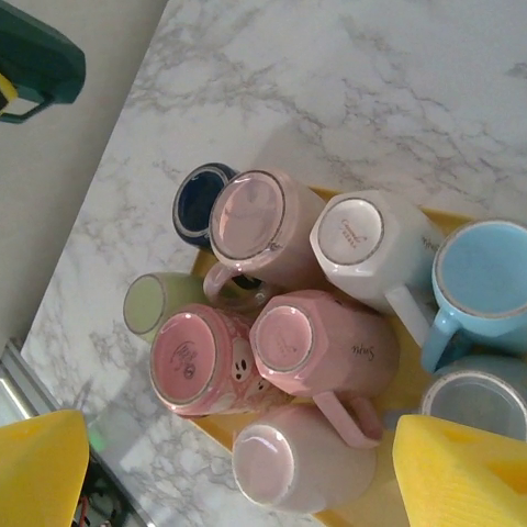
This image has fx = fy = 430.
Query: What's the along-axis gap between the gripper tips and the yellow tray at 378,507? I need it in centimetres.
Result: about 15.6 cm
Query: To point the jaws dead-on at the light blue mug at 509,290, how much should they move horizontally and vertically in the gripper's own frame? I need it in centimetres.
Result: right by 14.0 cm, down by 3.3 cm
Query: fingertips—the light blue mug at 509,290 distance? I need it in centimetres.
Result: about 19.4 cm
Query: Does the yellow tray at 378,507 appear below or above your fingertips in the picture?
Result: below
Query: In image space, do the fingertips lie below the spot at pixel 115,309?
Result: yes
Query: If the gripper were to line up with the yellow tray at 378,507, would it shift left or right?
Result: right
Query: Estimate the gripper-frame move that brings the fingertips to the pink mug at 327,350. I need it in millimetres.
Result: right by 55 mm, down by 91 mm, forward by 158 mm
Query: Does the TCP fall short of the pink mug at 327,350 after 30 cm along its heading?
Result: no
